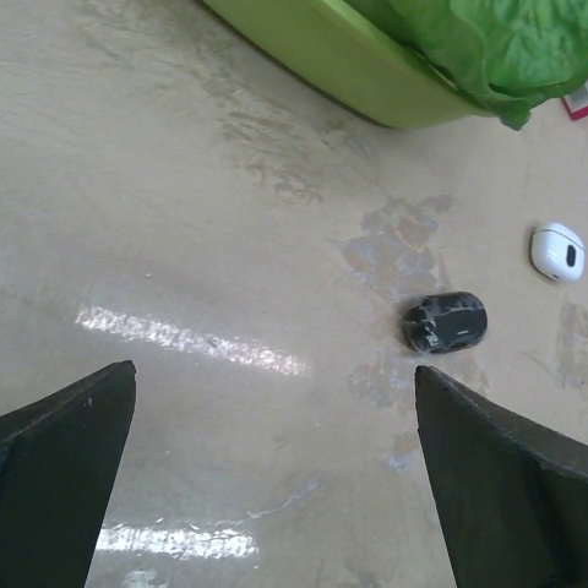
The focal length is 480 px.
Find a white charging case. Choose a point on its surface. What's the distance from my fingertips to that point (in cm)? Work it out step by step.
Where the fingertips would meet: at (272, 376), depth ≈ 14.8 cm
White charging case: at (556, 248), depth ≈ 38.6 cm
Ahead = object depth - fingertip depth = 38.6 - 14.8 = 23.8 cm
Right of the fingertips ≈ 21.8 cm
Down from the fingertips ≈ -6.5 cm
Total distance = √(ahead² + right² + down²) = √(23.8² + 21.8² + (-6.5)²) = 32.9 cm
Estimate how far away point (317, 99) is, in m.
0.315
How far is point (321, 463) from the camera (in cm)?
27.5
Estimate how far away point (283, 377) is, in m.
0.272
